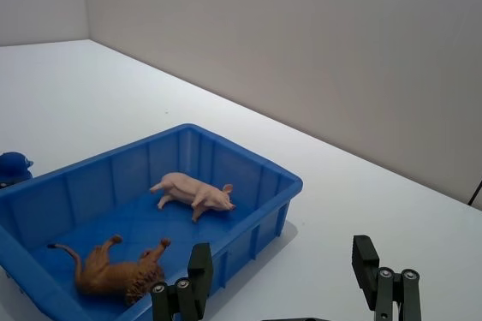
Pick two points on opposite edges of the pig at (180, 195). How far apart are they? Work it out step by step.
Real size ~ 9.7 cm
Endpoints: (150, 188), (234, 208)
Size in the image = sqrt((234 - 150)**2 + (208 - 188)**2) = 86 px
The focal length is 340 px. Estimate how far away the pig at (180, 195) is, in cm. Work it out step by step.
Distance = focal length * real size / size in the image = 340 * 9.7 / 86 = 38.3 cm
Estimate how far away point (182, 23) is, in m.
0.700
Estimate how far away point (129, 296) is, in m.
0.271
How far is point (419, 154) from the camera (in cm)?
52.8
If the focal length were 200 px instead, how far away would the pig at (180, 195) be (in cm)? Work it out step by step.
Distance = focal length * real size / size in the image = 200 * 9.7 / 86 = 22.6 cm
